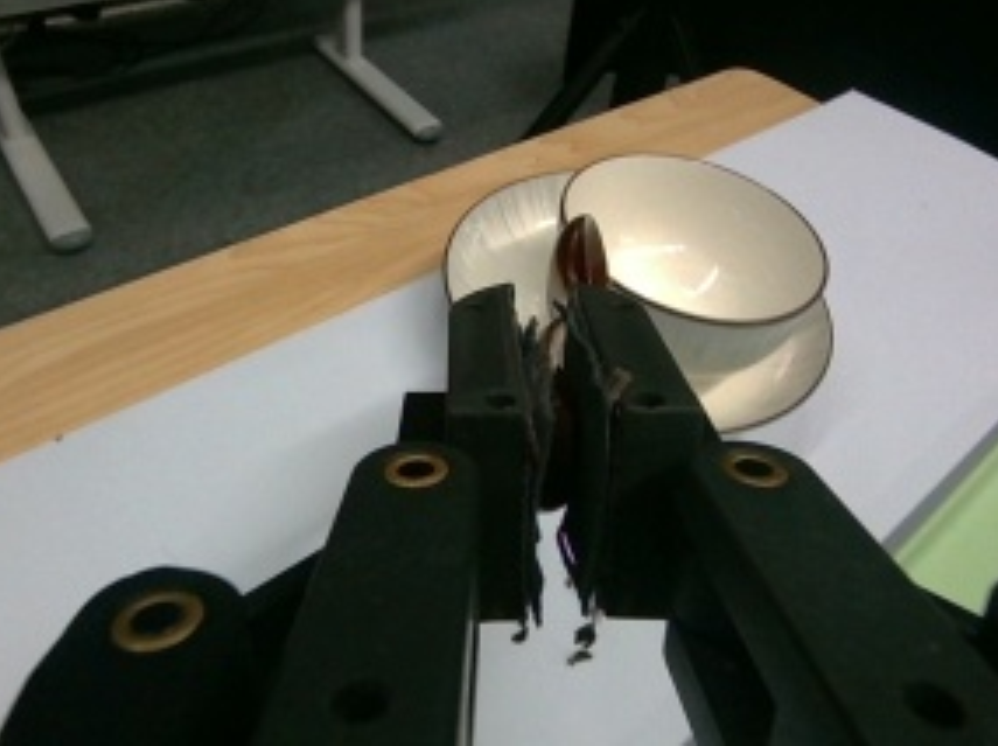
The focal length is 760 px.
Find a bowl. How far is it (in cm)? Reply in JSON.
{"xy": [712, 246], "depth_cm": 35.6}
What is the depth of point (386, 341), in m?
0.357
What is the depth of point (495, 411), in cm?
8.0
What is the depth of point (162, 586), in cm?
6.0
